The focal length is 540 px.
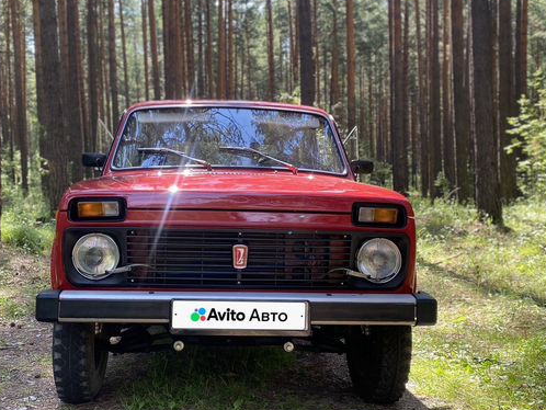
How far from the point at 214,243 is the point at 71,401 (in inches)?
54.7

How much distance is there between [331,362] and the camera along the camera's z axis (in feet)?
14.6

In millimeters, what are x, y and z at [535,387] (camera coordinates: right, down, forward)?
(1799, 1256, 3820)

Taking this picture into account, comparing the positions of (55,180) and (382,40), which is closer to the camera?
(55,180)

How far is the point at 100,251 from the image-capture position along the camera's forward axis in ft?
9.33

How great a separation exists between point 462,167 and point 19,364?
625 inches

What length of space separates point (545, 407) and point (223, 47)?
73.2 feet

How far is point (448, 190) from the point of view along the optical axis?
20734 millimetres

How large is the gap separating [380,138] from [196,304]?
37.9 m

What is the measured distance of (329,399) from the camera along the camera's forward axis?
3.58 meters

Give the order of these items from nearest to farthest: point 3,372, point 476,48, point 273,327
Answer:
point 273,327 → point 3,372 → point 476,48

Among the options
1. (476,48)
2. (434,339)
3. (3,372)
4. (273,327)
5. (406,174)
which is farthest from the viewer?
(406,174)

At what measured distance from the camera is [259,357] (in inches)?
162

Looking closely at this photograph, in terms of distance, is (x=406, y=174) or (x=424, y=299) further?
(x=406, y=174)

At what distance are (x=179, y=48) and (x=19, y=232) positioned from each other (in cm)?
1295

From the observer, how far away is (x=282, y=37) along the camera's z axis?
119 ft

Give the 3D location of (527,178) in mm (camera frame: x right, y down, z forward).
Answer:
(9222, -970, 20223)

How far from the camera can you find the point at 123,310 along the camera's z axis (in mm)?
2674

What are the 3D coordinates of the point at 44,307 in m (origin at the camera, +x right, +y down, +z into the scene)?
(-1.17, 0.53, 2.69)

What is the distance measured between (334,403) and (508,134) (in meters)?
17.3

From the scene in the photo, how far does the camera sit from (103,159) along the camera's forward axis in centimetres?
413

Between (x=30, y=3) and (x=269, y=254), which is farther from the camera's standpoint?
(x=30, y=3)

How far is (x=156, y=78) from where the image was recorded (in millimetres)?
24606
